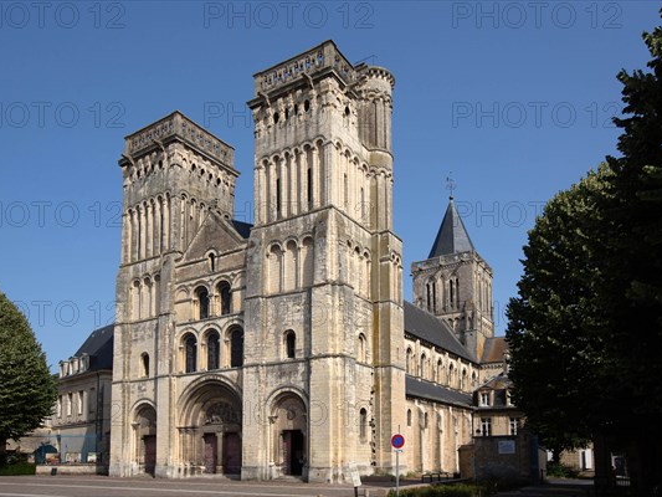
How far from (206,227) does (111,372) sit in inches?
726

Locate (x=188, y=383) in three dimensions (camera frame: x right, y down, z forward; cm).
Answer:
(-799, 754, 4066)

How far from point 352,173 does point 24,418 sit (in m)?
23.1

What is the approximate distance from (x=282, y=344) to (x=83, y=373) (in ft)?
85.1

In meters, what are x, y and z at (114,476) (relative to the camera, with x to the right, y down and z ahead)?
(-12.73, 13.42, 42.78)

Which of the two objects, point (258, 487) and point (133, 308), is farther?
point (133, 308)

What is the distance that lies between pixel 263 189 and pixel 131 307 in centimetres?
1229

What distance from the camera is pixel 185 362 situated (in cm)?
4184

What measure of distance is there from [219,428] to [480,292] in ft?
126

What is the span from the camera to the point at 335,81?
129 feet

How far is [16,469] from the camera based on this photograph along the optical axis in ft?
140

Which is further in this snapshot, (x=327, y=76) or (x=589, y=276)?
(x=327, y=76)

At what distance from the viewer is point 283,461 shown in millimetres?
36639

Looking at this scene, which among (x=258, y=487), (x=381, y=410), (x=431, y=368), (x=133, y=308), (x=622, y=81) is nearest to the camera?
(x=622, y=81)

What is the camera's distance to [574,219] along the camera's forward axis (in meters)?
27.7

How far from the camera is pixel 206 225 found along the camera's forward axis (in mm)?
42664

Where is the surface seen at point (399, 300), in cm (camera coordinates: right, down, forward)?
(383, 289, 4091)

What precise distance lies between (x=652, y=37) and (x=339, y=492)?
1978cm

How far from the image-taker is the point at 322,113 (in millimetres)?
38622

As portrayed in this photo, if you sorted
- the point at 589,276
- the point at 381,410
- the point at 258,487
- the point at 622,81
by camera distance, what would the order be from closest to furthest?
1. the point at 622,81
2. the point at 589,276
3. the point at 258,487
4. the point at 381,410

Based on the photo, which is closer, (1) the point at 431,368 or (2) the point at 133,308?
(2) the point at 133,308

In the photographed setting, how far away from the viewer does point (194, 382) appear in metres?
40.3

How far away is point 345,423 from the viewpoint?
115ft
